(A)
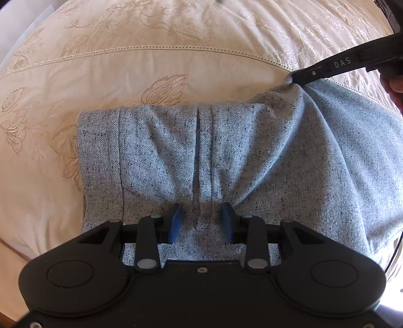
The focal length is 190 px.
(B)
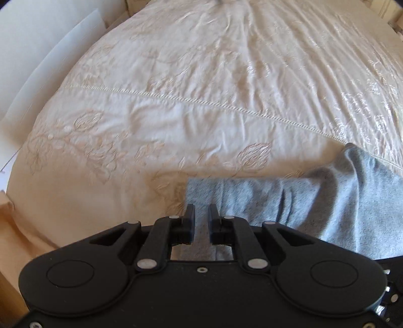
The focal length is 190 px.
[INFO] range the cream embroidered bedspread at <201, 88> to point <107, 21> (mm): 1351
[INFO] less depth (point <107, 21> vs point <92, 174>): point <92, 174>
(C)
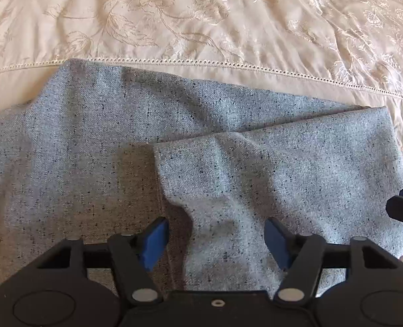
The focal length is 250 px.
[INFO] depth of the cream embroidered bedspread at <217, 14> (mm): 282
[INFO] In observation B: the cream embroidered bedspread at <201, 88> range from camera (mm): 297
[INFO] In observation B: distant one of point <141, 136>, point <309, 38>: point <309, 38>
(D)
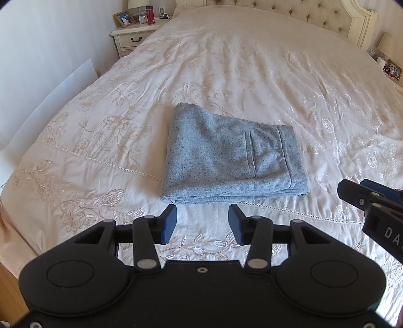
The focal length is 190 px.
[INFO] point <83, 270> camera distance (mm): 50
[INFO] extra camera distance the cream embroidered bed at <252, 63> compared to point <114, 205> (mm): 318
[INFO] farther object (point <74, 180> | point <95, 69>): point <95, 69>
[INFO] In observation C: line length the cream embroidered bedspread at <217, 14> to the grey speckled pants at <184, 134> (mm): 185
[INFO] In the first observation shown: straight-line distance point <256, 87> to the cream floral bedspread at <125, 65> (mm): 161
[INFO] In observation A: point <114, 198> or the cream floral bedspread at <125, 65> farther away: cream floral bedspread at <125, 65>
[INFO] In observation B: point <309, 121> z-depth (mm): 281
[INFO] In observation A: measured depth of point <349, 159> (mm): 165
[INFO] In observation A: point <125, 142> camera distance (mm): 132
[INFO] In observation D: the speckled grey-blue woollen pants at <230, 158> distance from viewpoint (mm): 384
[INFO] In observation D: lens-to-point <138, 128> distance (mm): 469
